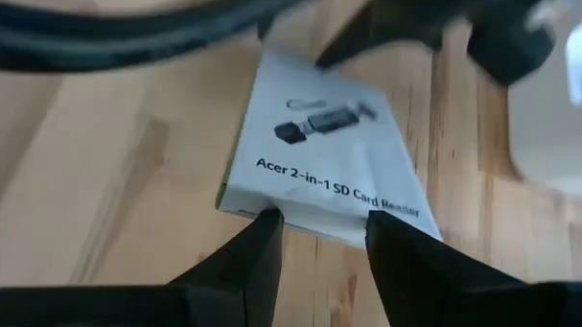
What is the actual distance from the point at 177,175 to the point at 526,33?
0.586ft

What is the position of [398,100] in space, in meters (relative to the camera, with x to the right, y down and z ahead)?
(0.076, -0.045, 0.217)

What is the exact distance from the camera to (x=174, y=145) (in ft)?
0.528

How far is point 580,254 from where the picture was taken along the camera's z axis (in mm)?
231

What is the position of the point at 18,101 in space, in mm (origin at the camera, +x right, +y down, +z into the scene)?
(-126, -29, 145)

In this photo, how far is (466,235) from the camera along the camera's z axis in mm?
203

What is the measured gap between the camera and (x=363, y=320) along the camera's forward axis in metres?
0.165

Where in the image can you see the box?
[326,150]

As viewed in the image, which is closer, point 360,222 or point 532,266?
point 360,222

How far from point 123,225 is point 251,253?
0.328ft

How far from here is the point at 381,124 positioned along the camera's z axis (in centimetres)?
17.7

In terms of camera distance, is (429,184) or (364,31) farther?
(429,184)

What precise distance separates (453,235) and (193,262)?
16.2 cm

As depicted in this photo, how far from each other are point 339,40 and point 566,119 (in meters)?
0.155

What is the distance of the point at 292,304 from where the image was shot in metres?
0.156

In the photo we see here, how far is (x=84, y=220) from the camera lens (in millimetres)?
140

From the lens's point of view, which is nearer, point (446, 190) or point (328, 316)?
point (328, 316)

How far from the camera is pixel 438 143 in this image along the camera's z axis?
0.717ft
